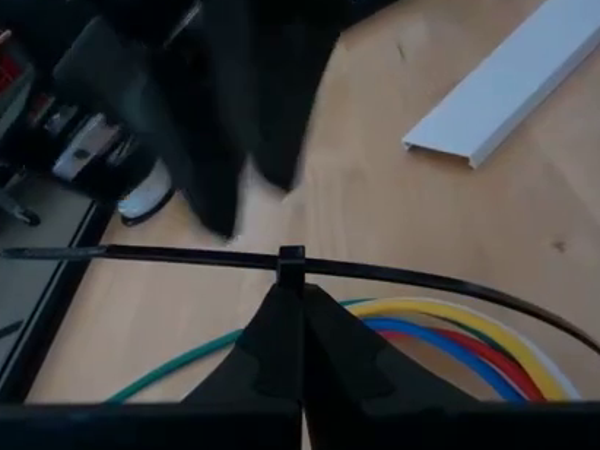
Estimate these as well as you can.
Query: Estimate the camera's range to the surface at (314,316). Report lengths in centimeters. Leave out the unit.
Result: 8.7
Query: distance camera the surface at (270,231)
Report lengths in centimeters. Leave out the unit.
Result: 29.9
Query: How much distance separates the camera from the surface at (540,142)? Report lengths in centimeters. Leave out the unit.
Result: 24.1
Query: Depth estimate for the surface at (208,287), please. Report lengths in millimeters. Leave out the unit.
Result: 292
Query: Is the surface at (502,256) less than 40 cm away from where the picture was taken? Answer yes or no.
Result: Yes.
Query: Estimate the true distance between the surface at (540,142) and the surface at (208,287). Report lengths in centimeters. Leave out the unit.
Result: 19.9
